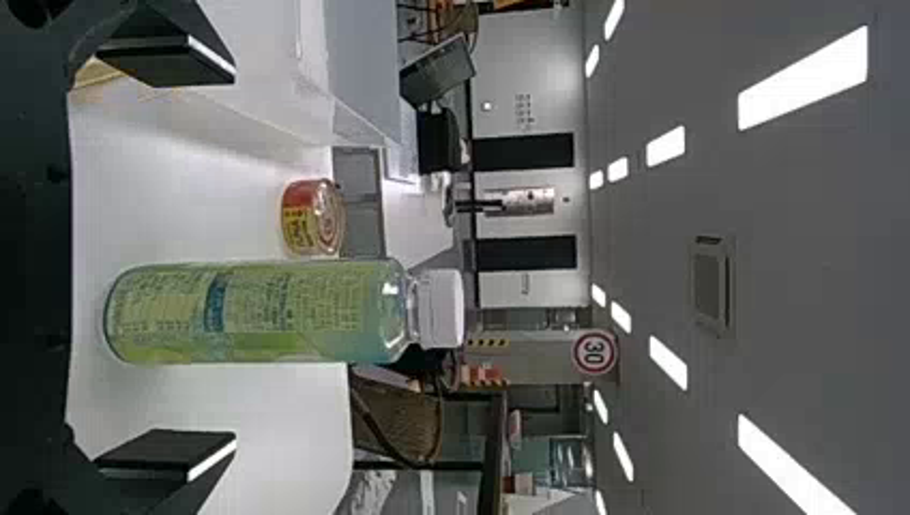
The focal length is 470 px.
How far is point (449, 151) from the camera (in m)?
1.488
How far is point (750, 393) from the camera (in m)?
3.219
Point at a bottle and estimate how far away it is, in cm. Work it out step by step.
Position in the image: (346, 312)
Edges: (106, 312), (462, 312)
Apparent size = 462 - 106 = 356 px
Actual size ~ 18.1 cm
Distance = focal length * actual size / apparent size = 470 * 18.1 / 356 = 23.9 cm
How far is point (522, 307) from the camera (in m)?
7.382
